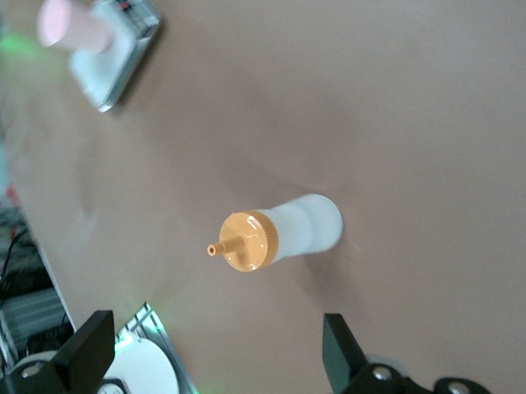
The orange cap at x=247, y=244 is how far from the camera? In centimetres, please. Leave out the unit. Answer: 31
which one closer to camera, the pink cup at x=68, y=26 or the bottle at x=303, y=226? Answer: bottle
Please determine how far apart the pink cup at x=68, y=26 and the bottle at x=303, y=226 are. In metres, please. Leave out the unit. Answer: 0.47
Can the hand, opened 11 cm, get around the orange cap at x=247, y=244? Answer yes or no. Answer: yes
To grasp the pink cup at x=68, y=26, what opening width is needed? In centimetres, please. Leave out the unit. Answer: 7
